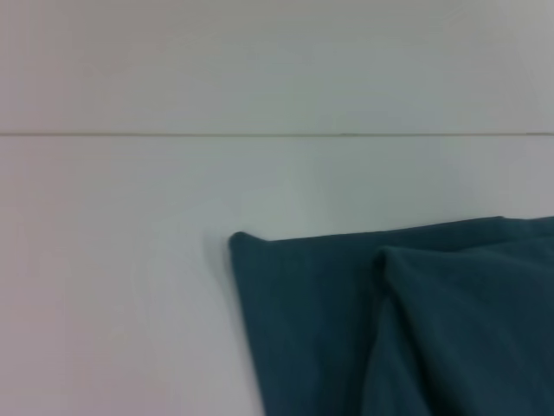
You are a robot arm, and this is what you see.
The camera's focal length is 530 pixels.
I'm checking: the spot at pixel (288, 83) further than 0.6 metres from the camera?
No.
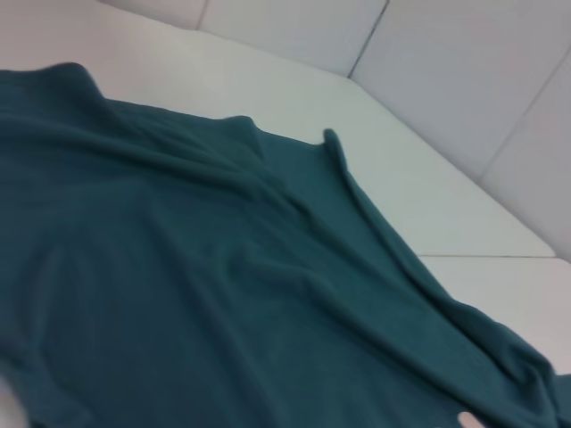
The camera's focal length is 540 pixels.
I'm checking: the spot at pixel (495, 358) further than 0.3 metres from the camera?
Yes.
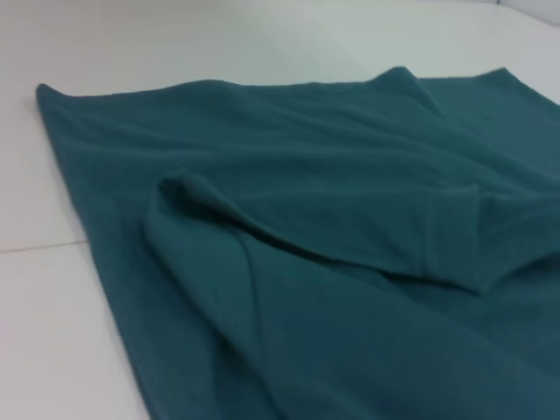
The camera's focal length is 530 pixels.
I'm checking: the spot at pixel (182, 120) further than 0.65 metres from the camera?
No.
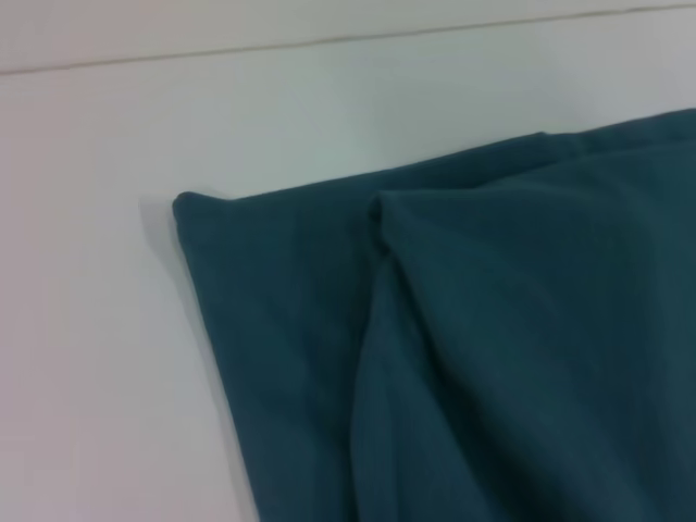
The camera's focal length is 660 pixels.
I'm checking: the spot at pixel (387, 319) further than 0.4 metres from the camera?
No.
